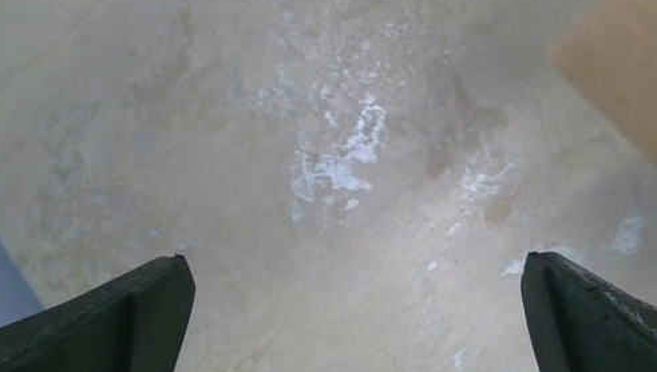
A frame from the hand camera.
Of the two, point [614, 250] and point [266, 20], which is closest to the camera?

point [614, 250]

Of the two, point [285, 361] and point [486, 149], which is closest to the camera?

point [486, 149]

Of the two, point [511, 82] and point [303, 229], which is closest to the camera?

point [511, 82]

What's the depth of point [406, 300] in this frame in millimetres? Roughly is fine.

303

